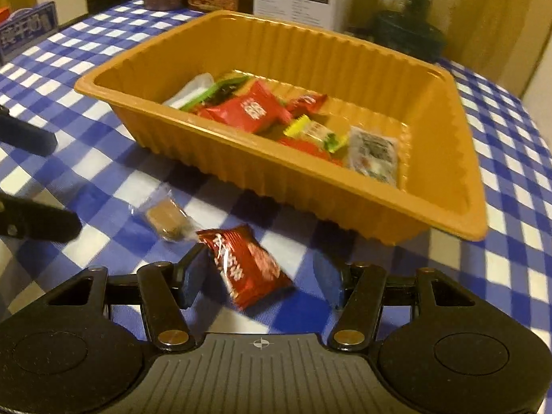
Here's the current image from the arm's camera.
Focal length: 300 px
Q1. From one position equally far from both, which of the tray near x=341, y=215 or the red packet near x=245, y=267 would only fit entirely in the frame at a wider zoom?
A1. the tray

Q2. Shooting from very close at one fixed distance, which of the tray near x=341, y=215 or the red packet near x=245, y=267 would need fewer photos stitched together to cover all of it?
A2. the red packet

